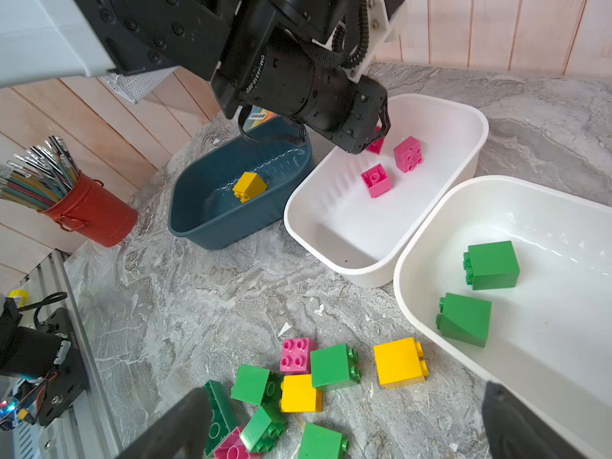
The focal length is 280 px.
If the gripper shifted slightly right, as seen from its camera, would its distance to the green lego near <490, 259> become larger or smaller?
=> Smaller
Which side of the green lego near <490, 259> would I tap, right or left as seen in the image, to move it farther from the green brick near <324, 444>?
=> Left
